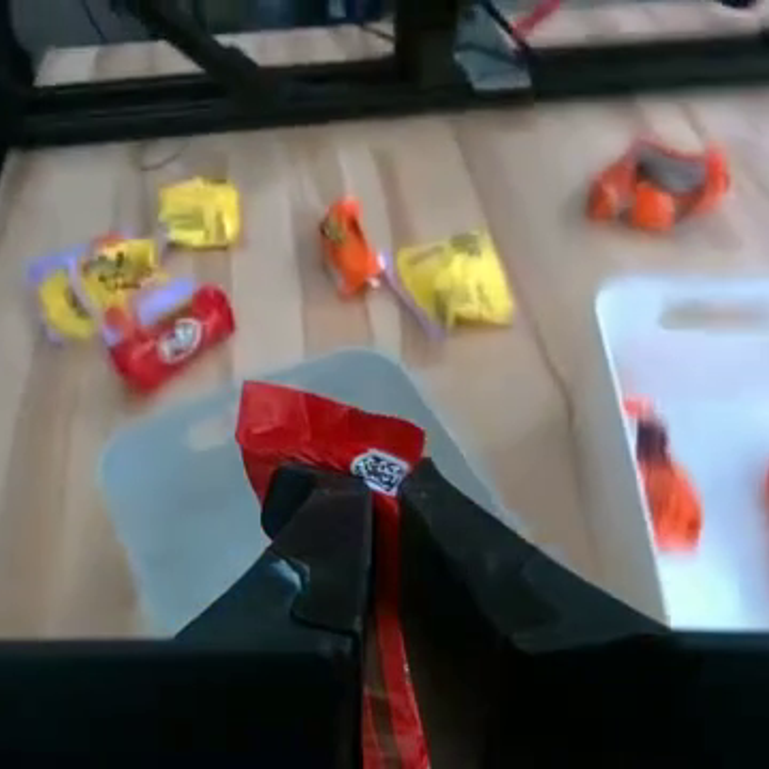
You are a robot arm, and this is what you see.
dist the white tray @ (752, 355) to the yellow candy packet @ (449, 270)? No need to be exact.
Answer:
17 centimetres
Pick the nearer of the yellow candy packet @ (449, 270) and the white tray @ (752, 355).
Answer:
The white tray
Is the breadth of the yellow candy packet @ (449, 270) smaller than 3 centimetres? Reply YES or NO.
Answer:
NO
